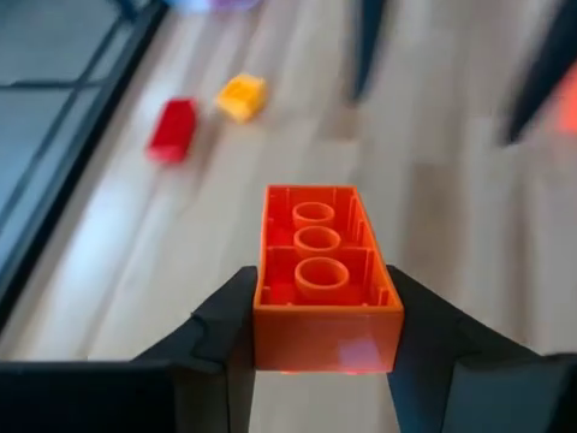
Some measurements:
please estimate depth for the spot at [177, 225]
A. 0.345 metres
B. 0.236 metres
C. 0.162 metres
A.
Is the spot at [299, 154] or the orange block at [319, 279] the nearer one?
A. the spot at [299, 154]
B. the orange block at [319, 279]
B.
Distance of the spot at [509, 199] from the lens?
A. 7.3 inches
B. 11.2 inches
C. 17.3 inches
B.
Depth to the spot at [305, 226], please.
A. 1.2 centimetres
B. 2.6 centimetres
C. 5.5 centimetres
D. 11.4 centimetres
D.
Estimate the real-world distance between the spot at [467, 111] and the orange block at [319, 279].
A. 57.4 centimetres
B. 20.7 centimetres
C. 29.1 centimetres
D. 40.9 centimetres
C.
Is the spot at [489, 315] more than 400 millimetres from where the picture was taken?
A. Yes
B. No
B.
